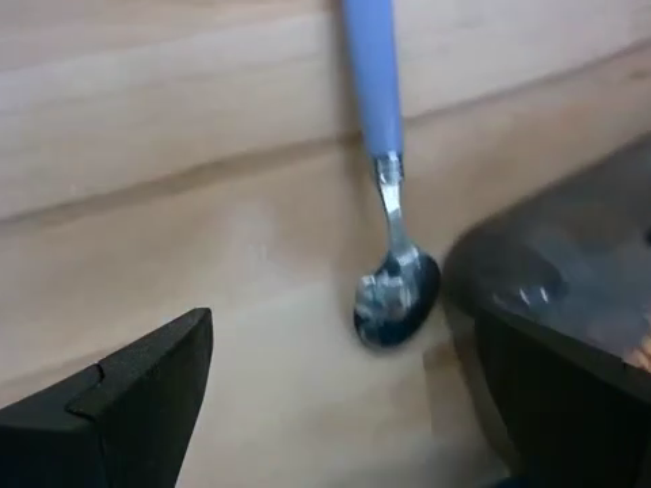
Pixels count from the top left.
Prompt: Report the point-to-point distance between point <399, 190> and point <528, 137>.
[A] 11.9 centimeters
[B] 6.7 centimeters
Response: B

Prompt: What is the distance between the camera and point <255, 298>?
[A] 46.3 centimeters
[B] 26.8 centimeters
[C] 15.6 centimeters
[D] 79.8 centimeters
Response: C

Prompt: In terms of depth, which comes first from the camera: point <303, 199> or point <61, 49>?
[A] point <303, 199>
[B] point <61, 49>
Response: B

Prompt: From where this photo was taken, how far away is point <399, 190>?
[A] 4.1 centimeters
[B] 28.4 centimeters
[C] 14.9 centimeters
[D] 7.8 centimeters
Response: C

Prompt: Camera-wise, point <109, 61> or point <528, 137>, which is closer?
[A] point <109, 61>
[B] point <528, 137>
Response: A

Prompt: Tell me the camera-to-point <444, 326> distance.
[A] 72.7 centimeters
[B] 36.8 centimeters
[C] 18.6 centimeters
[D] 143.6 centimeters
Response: C

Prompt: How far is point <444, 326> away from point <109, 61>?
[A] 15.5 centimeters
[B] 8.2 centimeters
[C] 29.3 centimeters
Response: A

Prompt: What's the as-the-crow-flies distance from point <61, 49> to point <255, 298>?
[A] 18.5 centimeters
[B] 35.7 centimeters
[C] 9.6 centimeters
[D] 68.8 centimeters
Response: C

